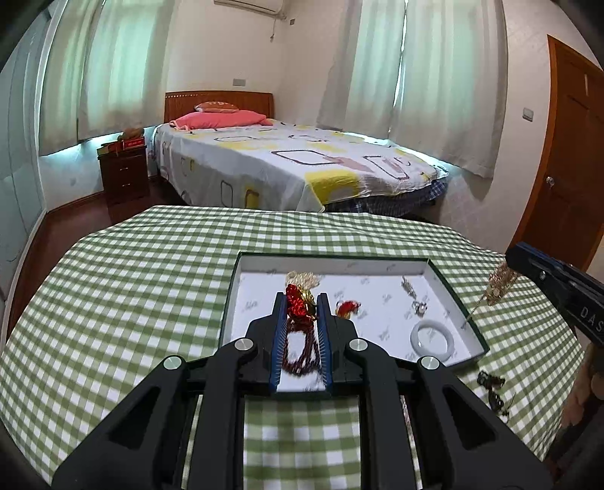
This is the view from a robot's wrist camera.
<question>How far does the table located at column 125, row 302 lie from the point of view of this shot?
A: 0.071 meters
B: 0.257 meters
C: 0.135 meters
D: 0.038 meters</question>
<answer>B</answer>
<question>Distance of pixel column 175, row 181 from the lens?
A: 4.663 meters
B: 1.366 meters
C: 8.614 meters
D: 2.524 meters</question>
<answer>B</answer>
<question>From where this photo was taken, how far away is pixel column 367, row 357?
A: 0.068 meters
B: 0.031 meters</question>
<answer>A</answer>
<question>The table located at column 125, row 302 from pixel column 175, row 181, distance?
A: 5.183 meters
B: 2.651 meters
C: 1.356 meters
D: 10.133 meters</question>
<answer>C</answer>
<question>Say the depth of pixel column 268, row 152.
A: 0.802 meters
B: 0.368 meters</question>
<answer>A</answer>
<question>Which sits in front relative to the camera, pixel column 496, row 245 or pixel column 201, row 363?
A: pixel column 496, row 245
B: pixel column 201, row 363</question>
<answer>B</answer>
<question>distance camera pixel column 389, row 106
A: 1.573 meters
B: 3.219 meters
C: 6.588 meters</question>
<answer>A</answer>
<question>Pixel column 496, row 245 and pixel column 389, row 106: distance?
A: 2.971 meters
B: 1.401 meters</question>
<answer>B</answer>
